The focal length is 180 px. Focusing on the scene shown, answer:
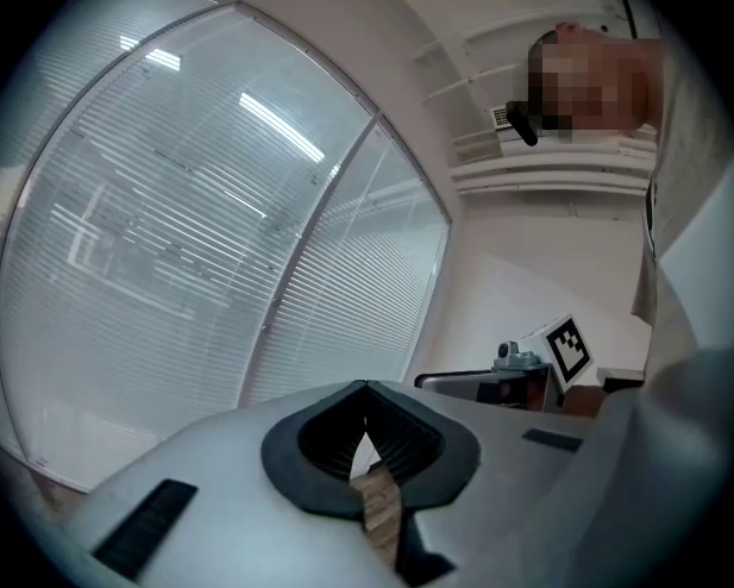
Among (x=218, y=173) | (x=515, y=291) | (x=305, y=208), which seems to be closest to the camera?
(x=218, y=173)

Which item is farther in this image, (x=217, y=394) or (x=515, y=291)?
(x=515, y=291)

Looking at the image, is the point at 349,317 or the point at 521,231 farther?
the point at 521,231

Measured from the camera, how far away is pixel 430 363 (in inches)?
61.41

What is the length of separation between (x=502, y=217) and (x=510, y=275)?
694 millimetres

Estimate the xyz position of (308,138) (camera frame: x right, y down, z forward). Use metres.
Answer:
(-0.260, -0.703, 0.637)

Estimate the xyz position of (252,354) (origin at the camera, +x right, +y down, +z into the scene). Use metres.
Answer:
(-0.448, 0.237, 0.614)

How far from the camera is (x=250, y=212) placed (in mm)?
554

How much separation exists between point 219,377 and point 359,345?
28.24 inches

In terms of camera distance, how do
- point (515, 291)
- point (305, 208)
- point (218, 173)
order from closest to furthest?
point (218, 173) → point (305, 208) → point (515, 291)

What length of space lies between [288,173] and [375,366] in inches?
46.18

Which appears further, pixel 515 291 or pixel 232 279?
pixel 515 291

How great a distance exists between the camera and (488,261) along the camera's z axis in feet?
5.07

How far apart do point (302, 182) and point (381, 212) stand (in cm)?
49.5

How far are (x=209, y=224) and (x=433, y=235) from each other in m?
1.49

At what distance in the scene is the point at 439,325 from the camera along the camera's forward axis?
1.64 m

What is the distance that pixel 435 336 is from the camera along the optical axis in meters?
1.62

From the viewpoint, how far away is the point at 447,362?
1.47 m

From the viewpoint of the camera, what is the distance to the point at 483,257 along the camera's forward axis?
1.58 metres

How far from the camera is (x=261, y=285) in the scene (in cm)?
62.0

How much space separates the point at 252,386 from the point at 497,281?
1920 mm

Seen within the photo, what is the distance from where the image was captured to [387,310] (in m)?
1.15

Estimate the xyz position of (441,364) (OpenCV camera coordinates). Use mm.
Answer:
(678, 639, 1494)
